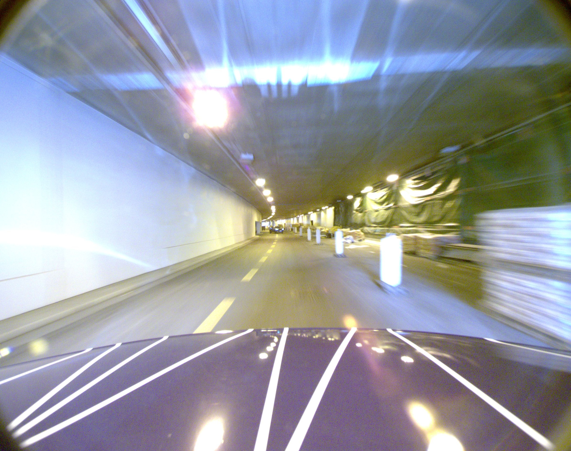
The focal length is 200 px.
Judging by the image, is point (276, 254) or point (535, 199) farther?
point (276, 254)

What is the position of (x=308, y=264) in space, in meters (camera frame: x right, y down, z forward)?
(0.93, 1.55, 8.55)

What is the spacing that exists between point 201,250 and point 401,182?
12550 mm

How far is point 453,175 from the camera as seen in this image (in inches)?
341

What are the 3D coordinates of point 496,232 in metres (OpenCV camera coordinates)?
(3.04, 0.07, 2.90)

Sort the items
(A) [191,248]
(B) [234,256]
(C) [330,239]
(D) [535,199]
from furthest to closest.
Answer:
(C) [330,239]
(B) [234,256]
(A) [191,248]
(D) [535,199]

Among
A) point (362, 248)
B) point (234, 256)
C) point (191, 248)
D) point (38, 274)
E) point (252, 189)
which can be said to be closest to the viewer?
point (38, 274)

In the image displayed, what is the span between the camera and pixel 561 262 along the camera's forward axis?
7.39 ft

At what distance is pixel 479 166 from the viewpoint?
7.44 metres

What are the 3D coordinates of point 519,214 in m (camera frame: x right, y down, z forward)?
(7.26, -0.42, 6.25)

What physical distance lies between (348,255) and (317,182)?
5.43 meters

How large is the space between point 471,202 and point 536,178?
2107 mm

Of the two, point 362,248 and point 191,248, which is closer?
point 191,248

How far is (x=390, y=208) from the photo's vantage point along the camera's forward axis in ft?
45.8

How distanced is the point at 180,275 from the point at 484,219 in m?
11.2

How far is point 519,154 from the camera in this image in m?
6.14

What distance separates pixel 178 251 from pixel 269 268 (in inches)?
152

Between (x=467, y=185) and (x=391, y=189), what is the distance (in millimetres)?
5956

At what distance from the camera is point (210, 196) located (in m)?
11.8

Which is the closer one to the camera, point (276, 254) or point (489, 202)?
point (489, 202)

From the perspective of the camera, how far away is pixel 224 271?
7586mm

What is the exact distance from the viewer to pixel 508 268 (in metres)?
2.77

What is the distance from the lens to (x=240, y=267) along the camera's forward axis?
816 cm
